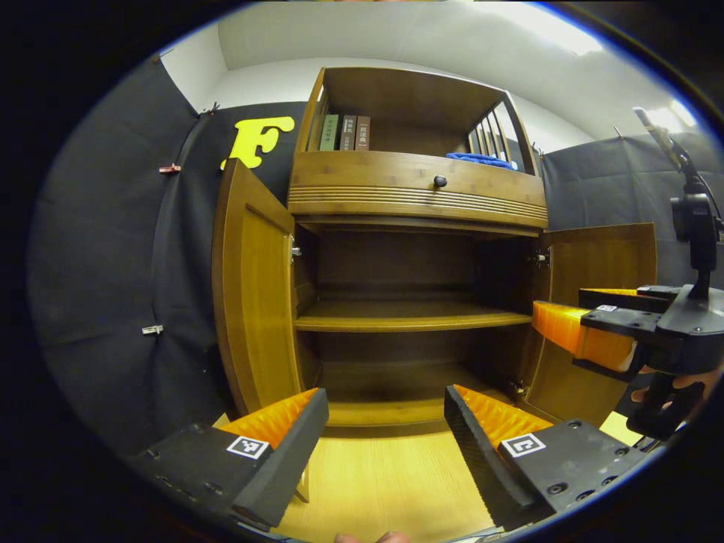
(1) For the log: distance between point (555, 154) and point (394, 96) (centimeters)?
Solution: 110.7 cm
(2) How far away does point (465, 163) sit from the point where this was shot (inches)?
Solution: 16.9 in
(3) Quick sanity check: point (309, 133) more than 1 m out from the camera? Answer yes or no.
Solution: No
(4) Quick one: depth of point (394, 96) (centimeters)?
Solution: 60.9 cm
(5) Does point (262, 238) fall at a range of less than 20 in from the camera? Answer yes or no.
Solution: Yes
